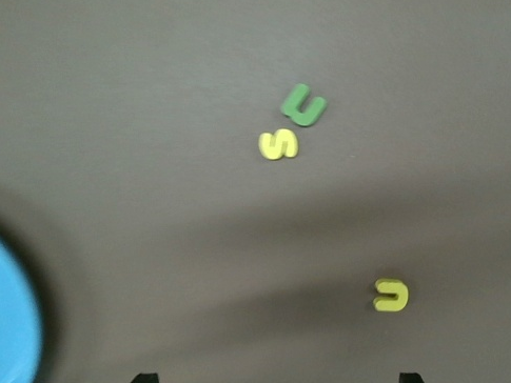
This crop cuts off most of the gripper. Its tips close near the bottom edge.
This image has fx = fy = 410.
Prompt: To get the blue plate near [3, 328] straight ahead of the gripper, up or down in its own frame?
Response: down

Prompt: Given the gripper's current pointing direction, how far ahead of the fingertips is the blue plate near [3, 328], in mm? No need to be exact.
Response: 128

